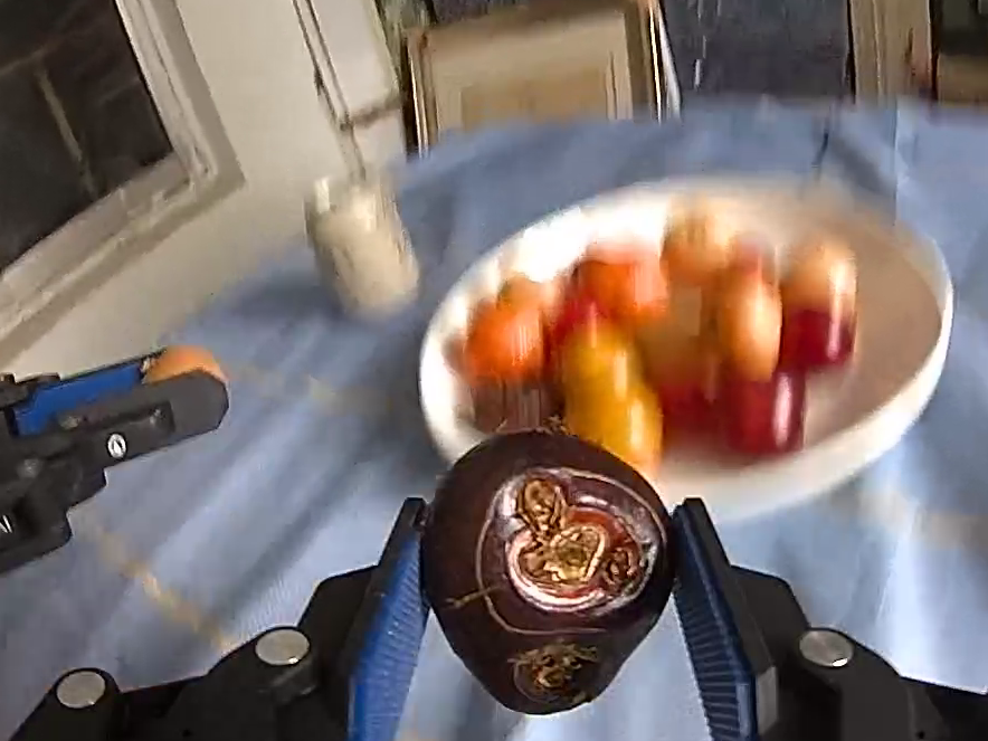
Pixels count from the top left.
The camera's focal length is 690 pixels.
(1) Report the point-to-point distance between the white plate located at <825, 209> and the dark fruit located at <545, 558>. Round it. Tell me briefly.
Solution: ~13 in
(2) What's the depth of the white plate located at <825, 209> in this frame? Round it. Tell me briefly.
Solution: Close to 14 in.
